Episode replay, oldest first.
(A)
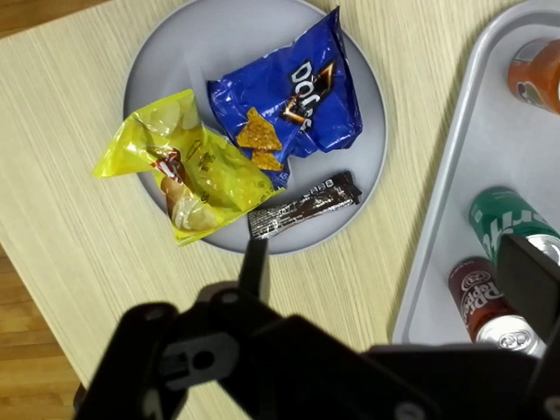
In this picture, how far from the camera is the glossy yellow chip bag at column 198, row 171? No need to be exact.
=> 42 centimeters
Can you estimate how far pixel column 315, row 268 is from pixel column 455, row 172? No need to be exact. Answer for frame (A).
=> 18 centimeters
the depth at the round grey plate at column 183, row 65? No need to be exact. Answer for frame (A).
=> 42 centimeters
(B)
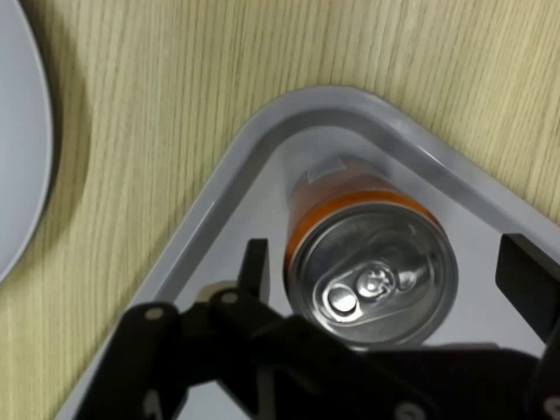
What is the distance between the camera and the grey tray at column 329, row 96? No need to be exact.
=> 22 centimeters
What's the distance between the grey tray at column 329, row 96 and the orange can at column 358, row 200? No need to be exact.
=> 9 centimeters
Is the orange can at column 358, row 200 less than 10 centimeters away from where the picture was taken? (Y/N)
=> N
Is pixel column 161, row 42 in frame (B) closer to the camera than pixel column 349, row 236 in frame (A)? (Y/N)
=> Y
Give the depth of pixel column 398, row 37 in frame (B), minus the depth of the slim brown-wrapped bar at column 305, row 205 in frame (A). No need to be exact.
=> -23 centimeters
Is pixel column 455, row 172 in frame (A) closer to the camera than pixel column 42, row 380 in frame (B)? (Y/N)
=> N
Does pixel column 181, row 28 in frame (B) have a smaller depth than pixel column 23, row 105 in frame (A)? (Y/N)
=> Y
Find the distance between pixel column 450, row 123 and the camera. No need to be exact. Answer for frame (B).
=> 23 centimeters
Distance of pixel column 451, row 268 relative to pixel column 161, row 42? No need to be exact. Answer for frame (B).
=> 18 centimeters
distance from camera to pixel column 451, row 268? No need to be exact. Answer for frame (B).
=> 14 centimeters
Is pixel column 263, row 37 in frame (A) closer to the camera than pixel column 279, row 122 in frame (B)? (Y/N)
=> N
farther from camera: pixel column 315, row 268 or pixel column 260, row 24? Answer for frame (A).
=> pixel column 315, row 268
